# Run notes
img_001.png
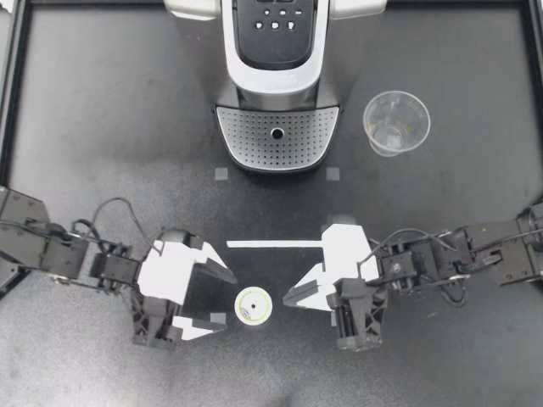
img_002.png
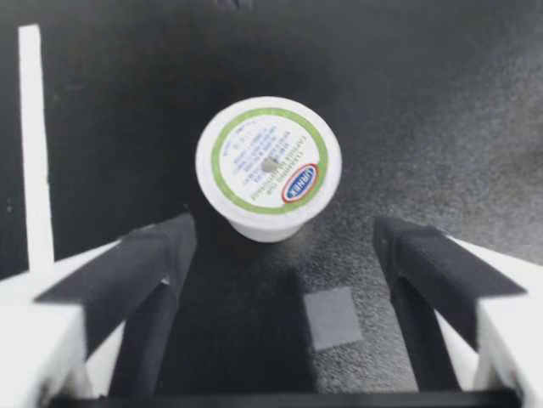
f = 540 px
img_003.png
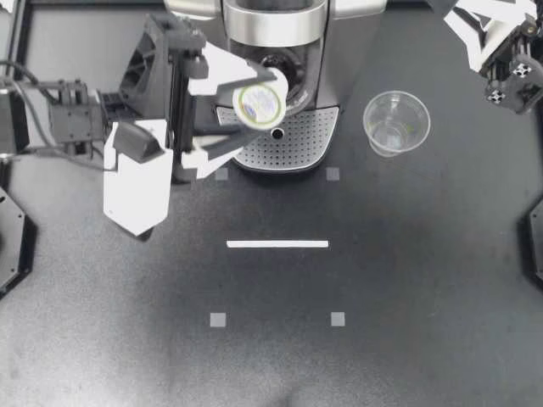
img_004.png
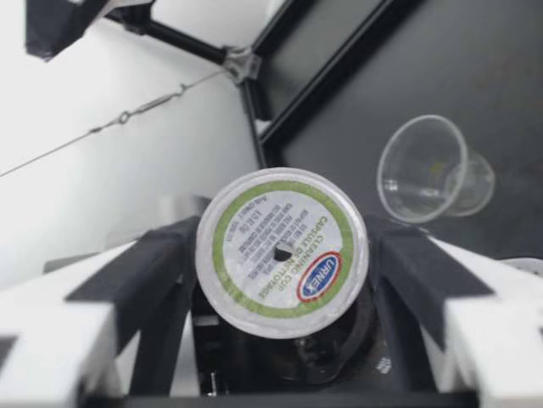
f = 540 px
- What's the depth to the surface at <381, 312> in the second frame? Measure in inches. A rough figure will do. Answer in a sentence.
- It's about 8 inches away.
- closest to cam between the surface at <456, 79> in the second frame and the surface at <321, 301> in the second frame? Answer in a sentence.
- The surface at <321, 301> in the second frame is closer to the camera.
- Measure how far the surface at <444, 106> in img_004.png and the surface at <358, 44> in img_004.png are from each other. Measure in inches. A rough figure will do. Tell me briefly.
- Around 6 inches, point to point.
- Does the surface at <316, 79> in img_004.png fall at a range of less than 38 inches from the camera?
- yes
